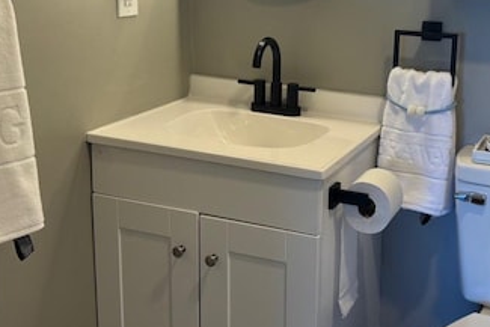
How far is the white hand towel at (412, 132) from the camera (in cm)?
188.7
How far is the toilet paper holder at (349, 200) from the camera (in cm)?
168.7
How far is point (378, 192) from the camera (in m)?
1.695
